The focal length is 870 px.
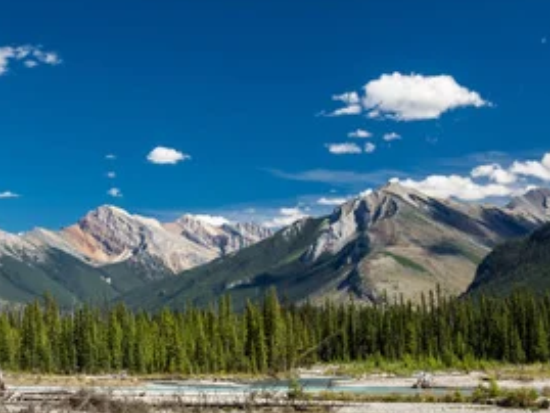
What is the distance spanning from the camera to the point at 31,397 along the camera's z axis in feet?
192

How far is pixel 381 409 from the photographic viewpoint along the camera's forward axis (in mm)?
57300

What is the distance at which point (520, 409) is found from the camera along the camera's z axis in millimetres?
55917

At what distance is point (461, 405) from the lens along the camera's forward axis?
59908 mm

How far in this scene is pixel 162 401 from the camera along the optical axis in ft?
194

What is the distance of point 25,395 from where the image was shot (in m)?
61.3

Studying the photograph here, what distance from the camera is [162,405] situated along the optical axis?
182 feet

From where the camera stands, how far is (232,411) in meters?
54.1

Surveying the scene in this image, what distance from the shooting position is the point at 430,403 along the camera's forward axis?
62947 millimetres
